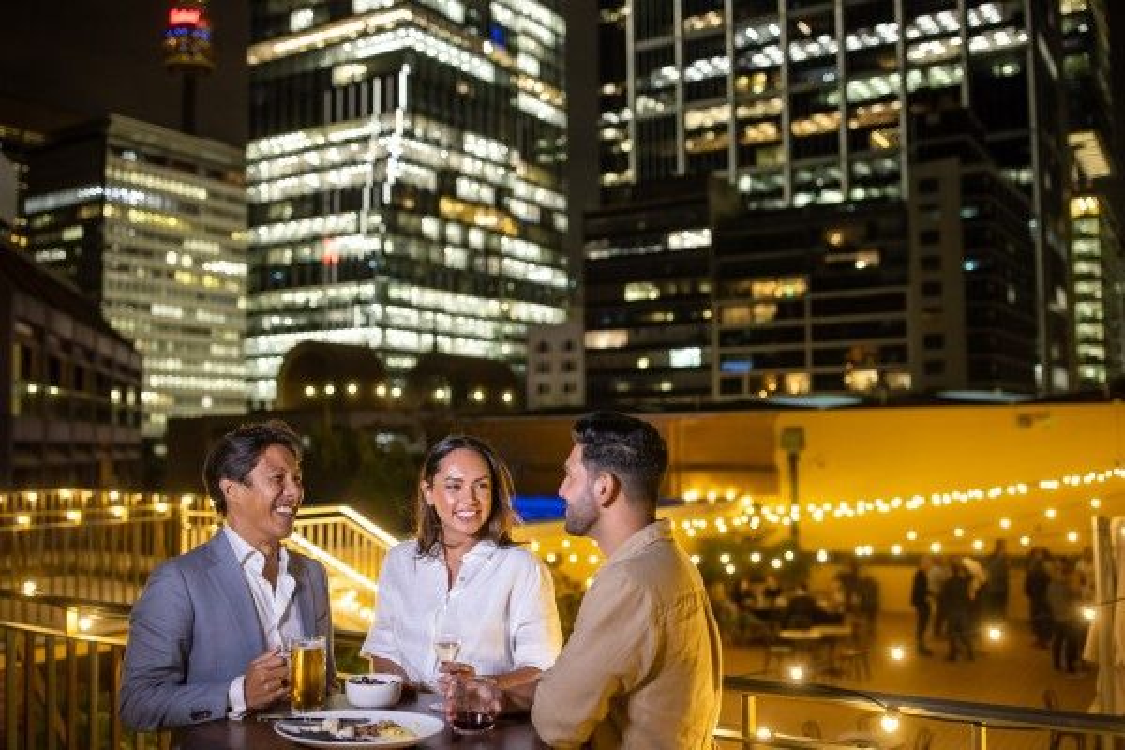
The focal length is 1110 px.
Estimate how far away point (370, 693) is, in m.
2.854
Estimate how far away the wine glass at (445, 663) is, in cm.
323.1
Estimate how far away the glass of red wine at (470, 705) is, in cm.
263.3
